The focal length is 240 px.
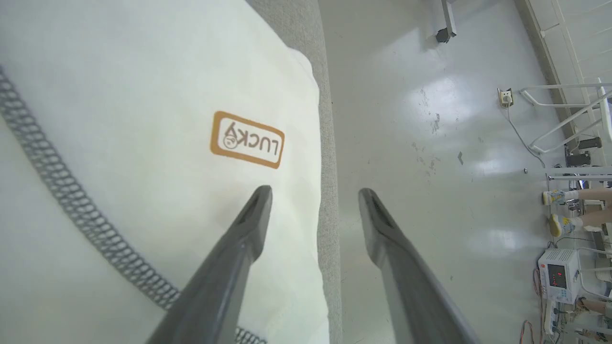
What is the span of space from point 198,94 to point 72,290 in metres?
0.08

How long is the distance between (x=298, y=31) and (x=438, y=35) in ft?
3.76

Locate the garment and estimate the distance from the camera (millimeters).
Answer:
(144, 95), 84 millimeters

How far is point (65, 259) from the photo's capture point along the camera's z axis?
6.8 cm

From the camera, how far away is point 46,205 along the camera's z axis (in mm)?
67

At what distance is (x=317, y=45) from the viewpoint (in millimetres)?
208

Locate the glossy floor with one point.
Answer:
[430, 144]

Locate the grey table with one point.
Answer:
[328,144]

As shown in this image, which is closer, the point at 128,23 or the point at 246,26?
the point at 128,23

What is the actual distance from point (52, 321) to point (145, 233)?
0.03 meters

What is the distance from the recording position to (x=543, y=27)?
199.3cm

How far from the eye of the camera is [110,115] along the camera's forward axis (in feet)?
0.26

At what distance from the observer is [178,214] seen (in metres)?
0.09

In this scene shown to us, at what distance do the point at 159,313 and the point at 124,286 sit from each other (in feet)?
0.05

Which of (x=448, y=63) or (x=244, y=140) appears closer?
(x=244, y=140)

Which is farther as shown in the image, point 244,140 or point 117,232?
point 244,140

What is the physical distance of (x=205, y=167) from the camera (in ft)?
0.33

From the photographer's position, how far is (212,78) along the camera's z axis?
0.10 m

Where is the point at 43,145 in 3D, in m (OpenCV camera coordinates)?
(-0.078, -0.008, 0.067)

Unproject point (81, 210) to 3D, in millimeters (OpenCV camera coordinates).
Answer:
(-71, 12, 72)
